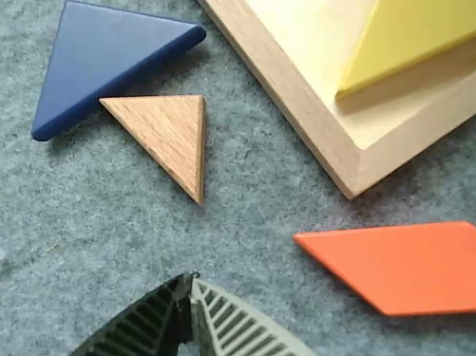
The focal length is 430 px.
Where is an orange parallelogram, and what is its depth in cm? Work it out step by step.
Location: (414, 266)
Edges: (404, 225), (410, 314)
Apparent size = sqrt((410 - 404)^2 + (314 - 225)^2) = 89 px
True size ≈ 2.5 cm
Distance from the camera = focal length * true size / apparent size = 430 * 2.5 / 89 = 12.1 cm
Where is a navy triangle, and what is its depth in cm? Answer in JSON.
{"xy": [105, 56], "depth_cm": 13.7}
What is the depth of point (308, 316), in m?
0.132
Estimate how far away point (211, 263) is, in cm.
13.7
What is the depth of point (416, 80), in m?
0.129
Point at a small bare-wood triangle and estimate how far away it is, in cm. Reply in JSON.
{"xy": [161, 133], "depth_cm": 13.3}
